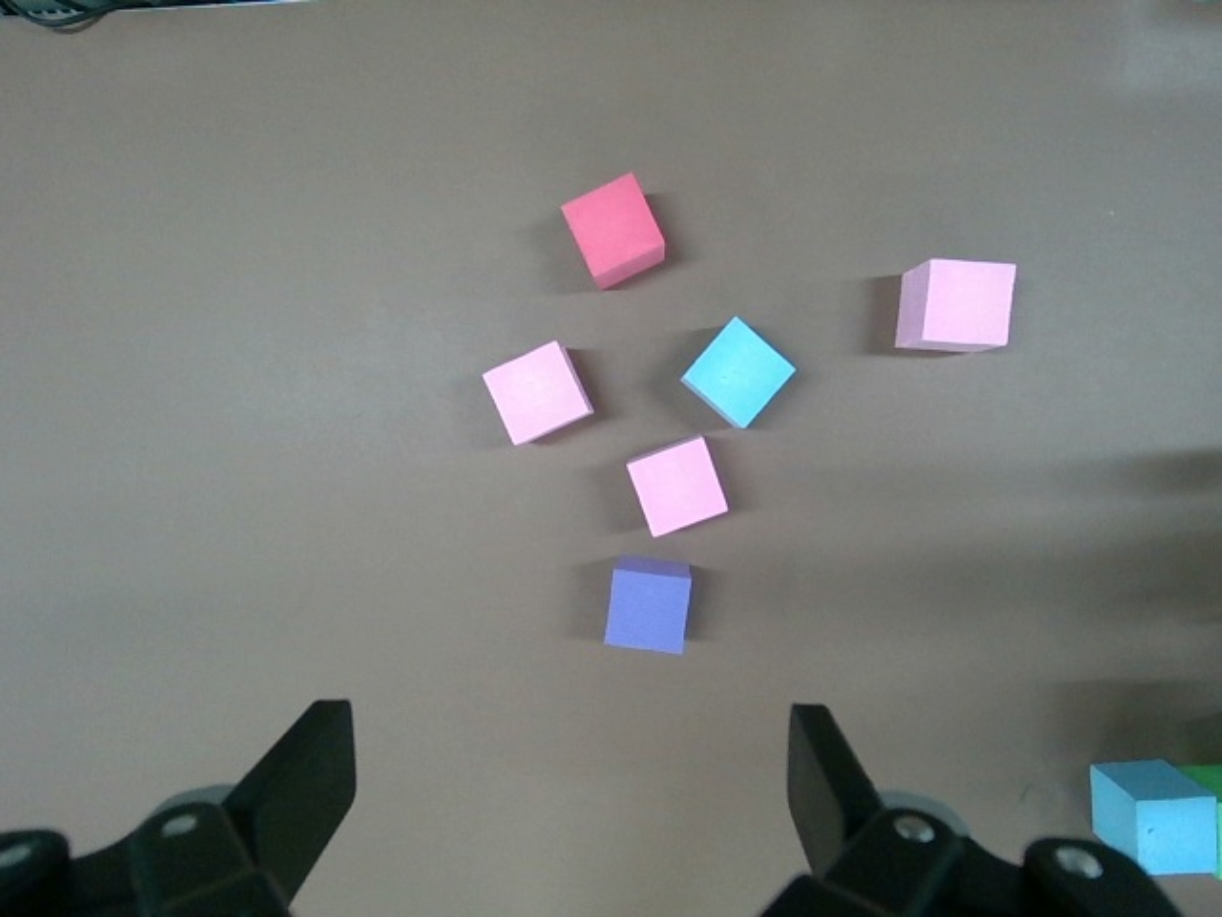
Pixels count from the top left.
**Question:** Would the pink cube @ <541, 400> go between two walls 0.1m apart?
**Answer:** yep

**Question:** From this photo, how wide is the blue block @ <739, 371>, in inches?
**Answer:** 2.4in or so.

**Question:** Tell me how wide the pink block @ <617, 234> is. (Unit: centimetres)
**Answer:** That'd be about 5.8cm.

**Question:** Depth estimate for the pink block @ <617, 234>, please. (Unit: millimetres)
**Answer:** Somewhere near 554mm.

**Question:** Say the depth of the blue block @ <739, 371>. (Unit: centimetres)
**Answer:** Maybe 55.6cm.

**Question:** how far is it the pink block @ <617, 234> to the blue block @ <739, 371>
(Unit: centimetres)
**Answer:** Straight line: 13.8cm.

